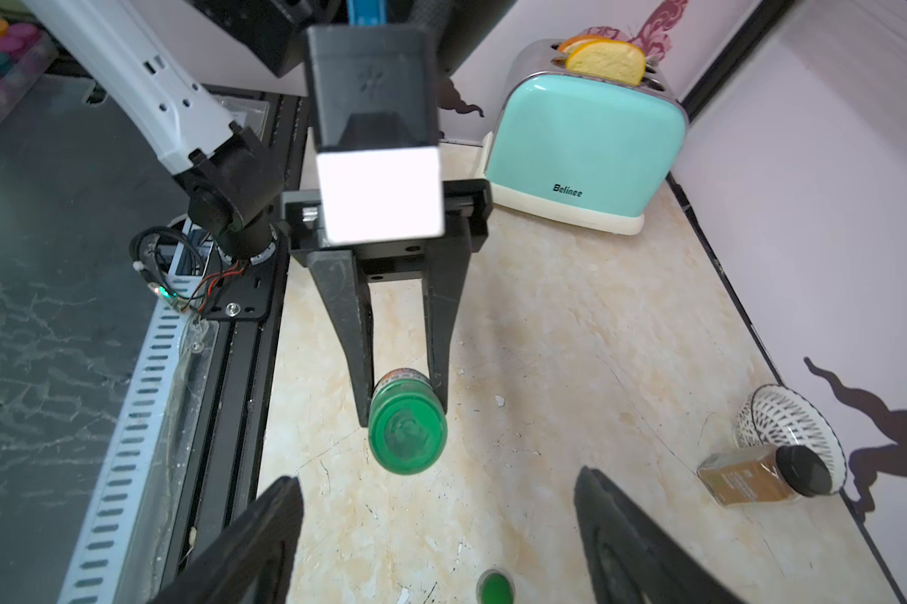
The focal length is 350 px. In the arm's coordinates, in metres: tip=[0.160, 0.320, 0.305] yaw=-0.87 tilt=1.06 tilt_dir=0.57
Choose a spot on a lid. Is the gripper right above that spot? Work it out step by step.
Lid: pixel (406, 425)
Spot straight below the gripper: (370, 524)
Error right in the image ~ -0.004 m
Error up in the image ~ 0.027 m
Image right, in the arm's axes = (cos(yaw), sin(yaw)) = (cos(-0.87), sin(-0.87)) = (0.645, -0.764)
Image up, in the arm's axes = (-sin(yaw), cos(yaw)) = (0.764, 0.645)
Move = error right * image right + error up * image up = -0.004 * (0.645, -0.764) + 0.027 * (0.764, 0.645) = (0.018, 0.020) m
Target = tip + move = (0.160, 0.320) + (0.018, 0.020) = (0.178, 0.340) m
Distance to move = sqrt(0.018**2 + 0.020**2) = 0.027 m
Lined up (within 0.02 m)? 0.027 >= 0.02, so no
